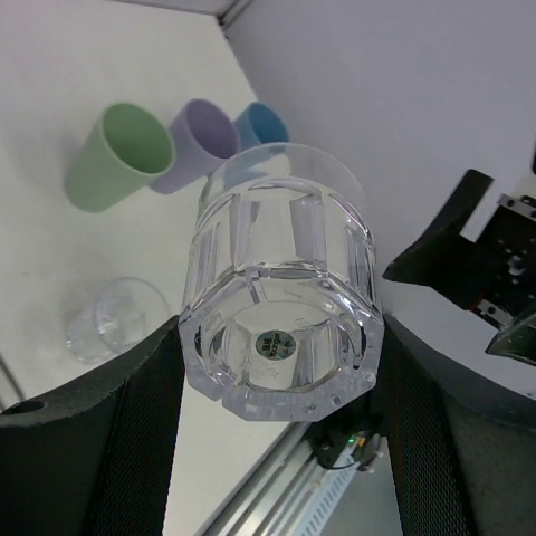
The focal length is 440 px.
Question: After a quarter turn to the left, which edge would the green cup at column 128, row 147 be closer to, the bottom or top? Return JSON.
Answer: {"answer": "bottom"}

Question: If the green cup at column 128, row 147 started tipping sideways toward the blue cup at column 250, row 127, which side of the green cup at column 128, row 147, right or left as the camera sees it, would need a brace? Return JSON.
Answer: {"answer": "right"}

